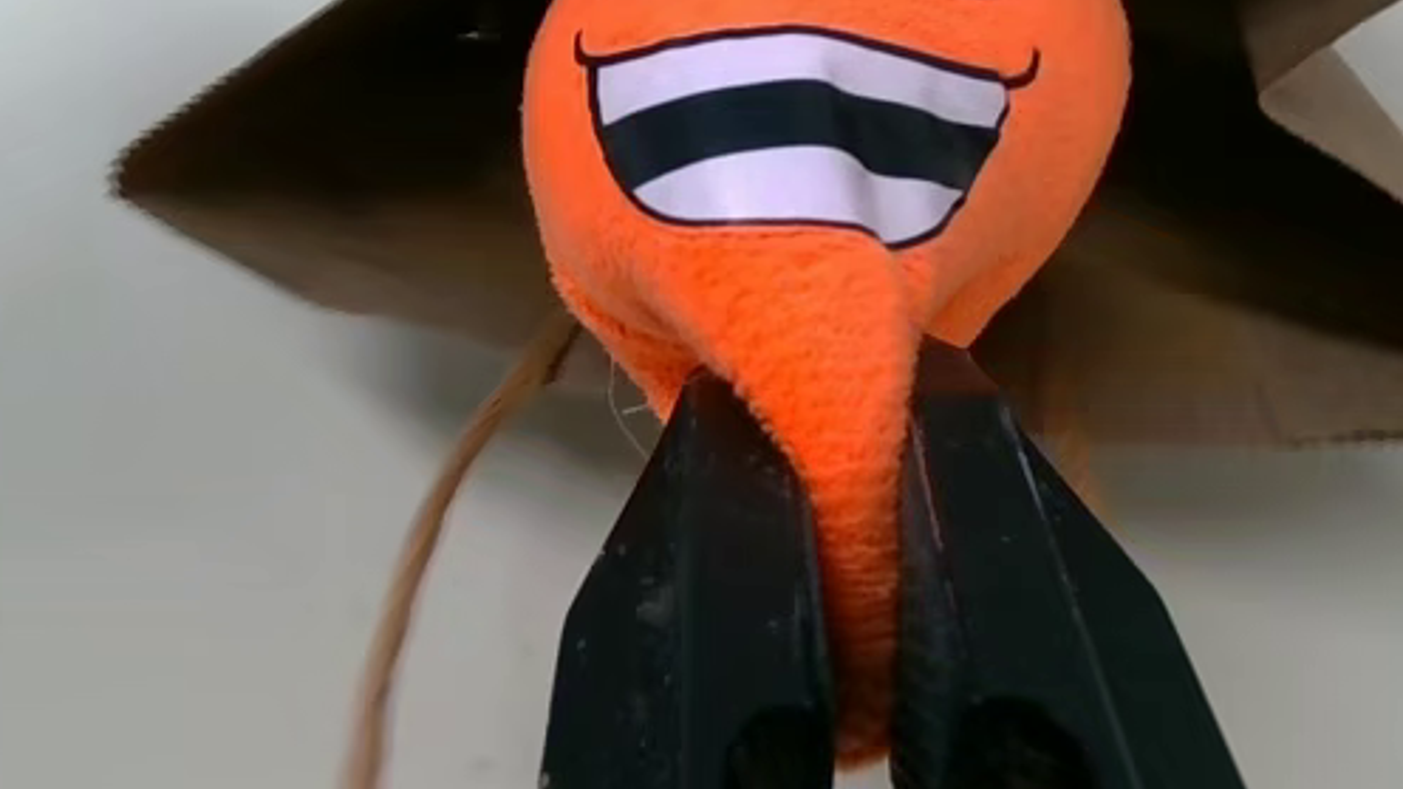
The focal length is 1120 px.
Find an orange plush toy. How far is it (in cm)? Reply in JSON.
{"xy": [824, 86], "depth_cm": 9.1}
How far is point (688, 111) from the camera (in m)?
0.092
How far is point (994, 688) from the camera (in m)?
0.061
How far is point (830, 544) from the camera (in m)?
0.073
